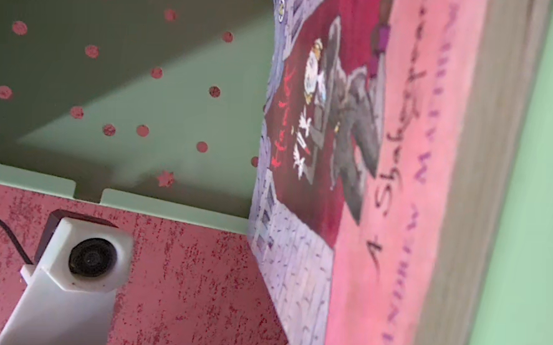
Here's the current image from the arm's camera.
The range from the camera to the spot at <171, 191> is 9.9 in.
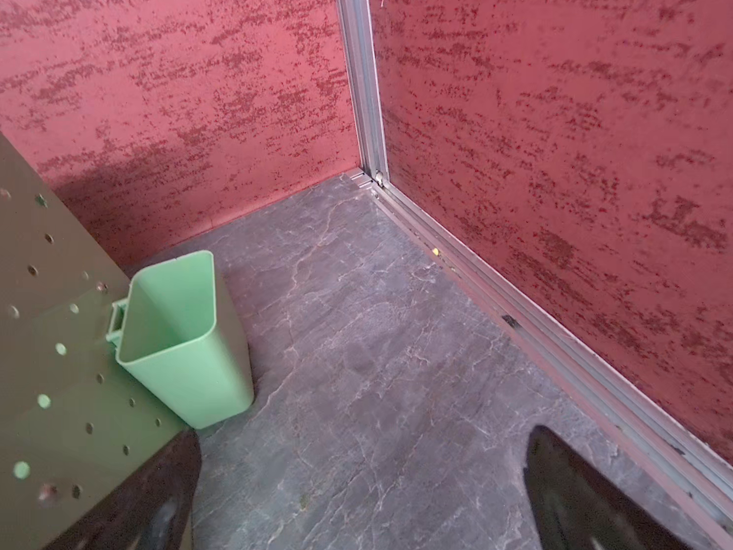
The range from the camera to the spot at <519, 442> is 9.5 in.
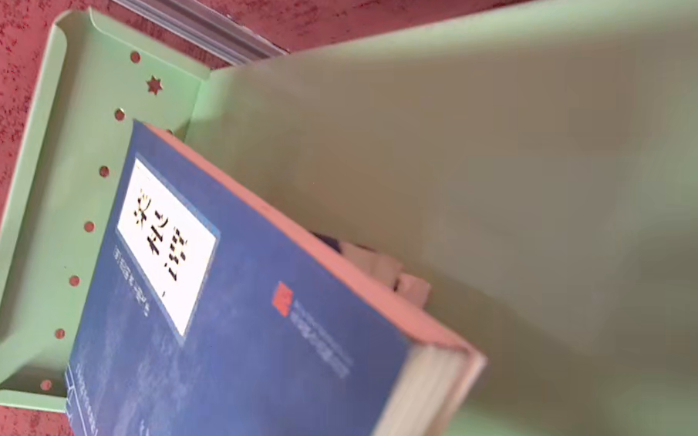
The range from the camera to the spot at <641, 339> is 4.5 in.
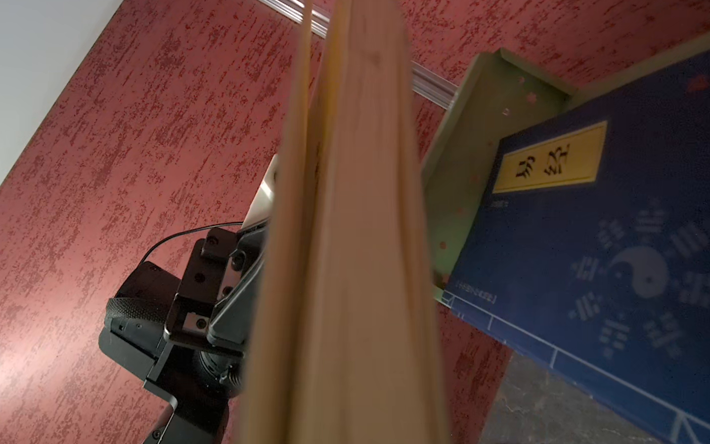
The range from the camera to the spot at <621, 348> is 6.1 in.
